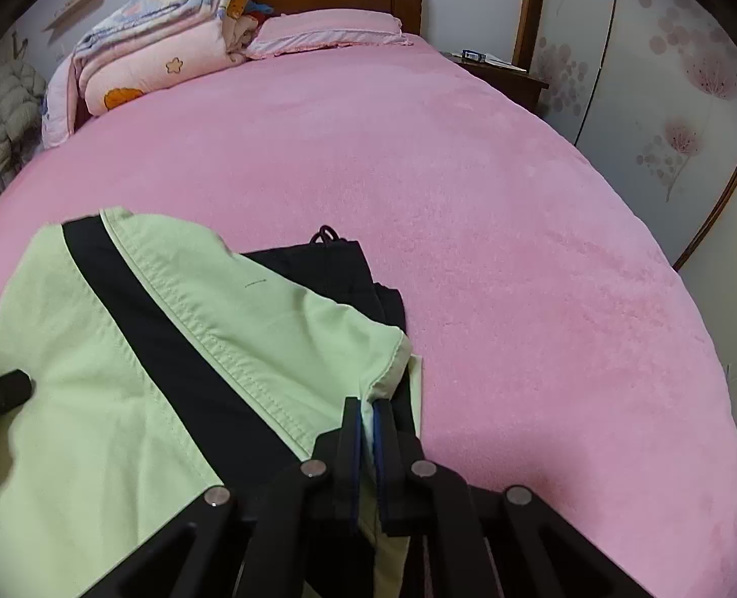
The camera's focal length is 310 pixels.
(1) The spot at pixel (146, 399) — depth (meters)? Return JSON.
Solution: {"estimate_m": 0.105}
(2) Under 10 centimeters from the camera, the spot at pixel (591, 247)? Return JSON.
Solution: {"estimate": false}
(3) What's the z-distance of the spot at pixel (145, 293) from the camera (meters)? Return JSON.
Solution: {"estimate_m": 0.124}
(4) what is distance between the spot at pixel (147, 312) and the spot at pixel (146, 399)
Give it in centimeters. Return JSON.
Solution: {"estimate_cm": 4.2}
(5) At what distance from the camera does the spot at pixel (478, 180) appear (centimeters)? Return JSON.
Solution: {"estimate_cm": 24.2}
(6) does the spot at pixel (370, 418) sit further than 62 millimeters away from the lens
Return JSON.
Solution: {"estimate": true}
